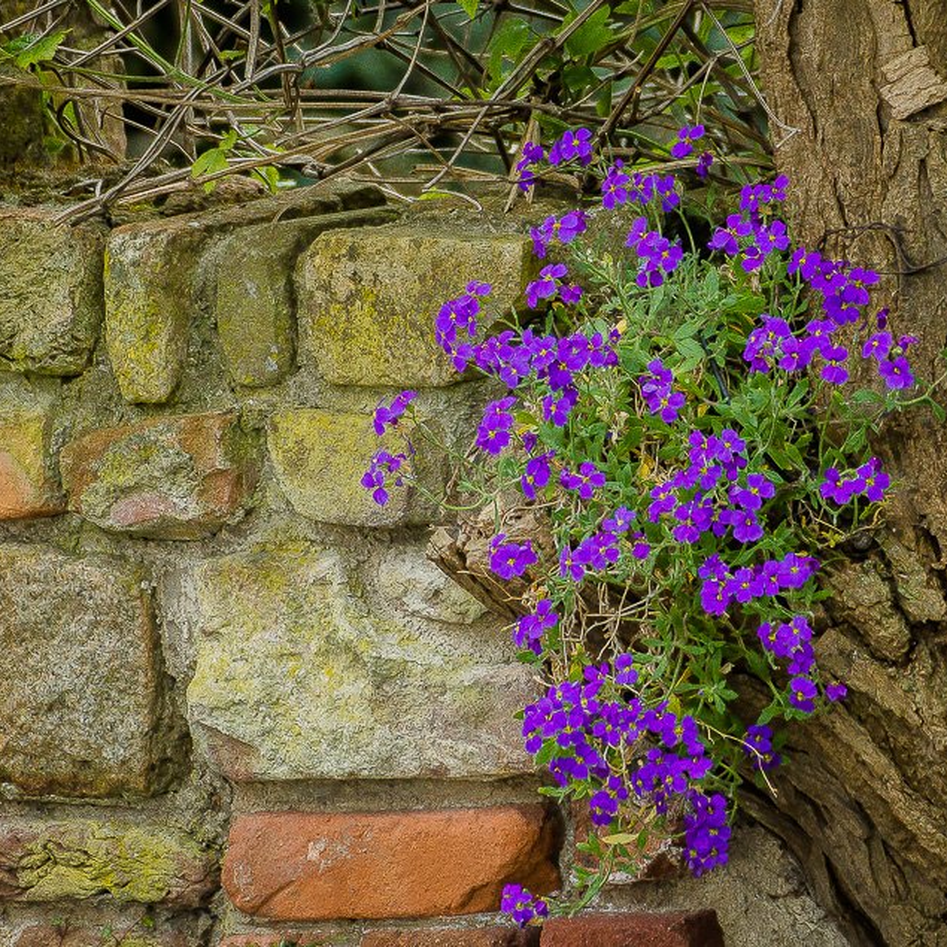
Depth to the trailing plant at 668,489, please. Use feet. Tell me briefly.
4.0 feet.

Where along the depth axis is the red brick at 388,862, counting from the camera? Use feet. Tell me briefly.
About 4.4 feet.

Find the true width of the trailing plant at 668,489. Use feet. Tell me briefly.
Somewhere near 1.0 feet.

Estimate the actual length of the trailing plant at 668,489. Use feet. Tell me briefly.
About 1.5 feet, I think.

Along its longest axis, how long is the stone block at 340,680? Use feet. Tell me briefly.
Probably 0.8 feet.

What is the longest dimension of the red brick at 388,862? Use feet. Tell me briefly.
Roughly 0.7 feet at its longest.

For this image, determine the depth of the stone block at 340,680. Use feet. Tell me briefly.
Somewhere near 4.4 feet.

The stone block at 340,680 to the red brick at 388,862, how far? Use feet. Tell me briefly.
Somewhere around 0.4 feet.

